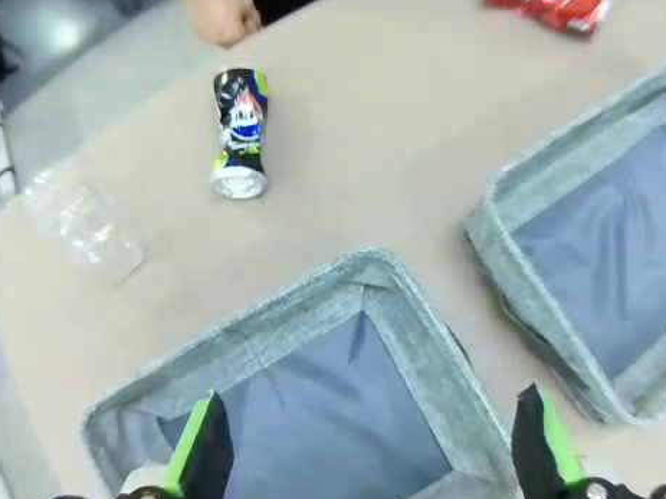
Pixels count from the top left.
### depth of the dark can @ column 238, row 134
In cm, please.
44.3cm

### Given 300cm, is the point at column 22, row 66 nearer the camera than that? (Y/N)
Y

### What's the camera depth reading for the point at column 184, row 53 (cm)?
165.1cm

### Is it more than 20cm from the camera to the point at column 351, row 456? (Y/N)
Y

